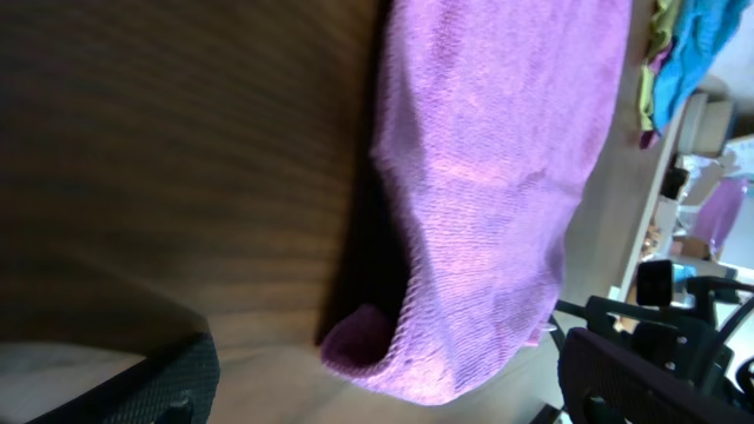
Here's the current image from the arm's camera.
**Question:** Is the cloth seen at column 501, row 75 positioned to the left or right of the gripper in this frame?
**Answer:** right

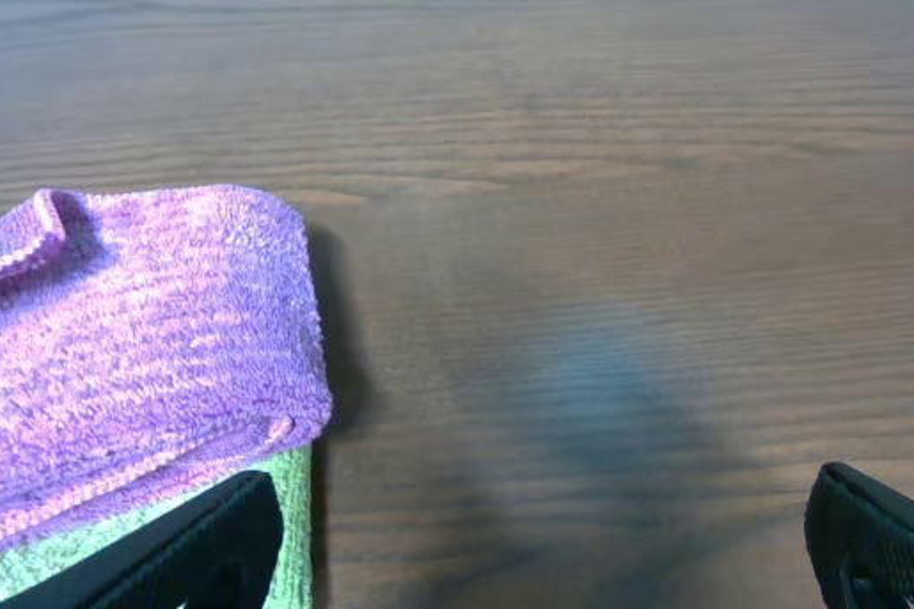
**Question:** Is the green cloth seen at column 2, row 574 positioned to the left or right of the gripper in this frame?
**Answer:** left

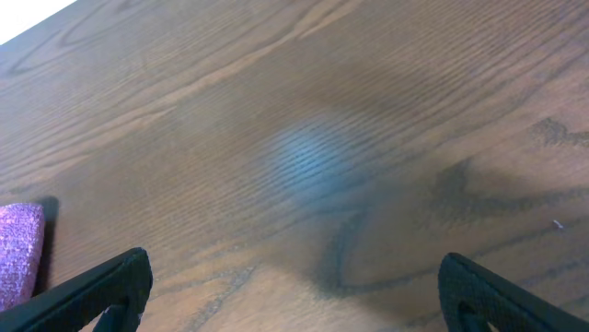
**Question:** Is the cloth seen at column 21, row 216 positioned to the left or right of the gripper in this frame?
**Answer:** left

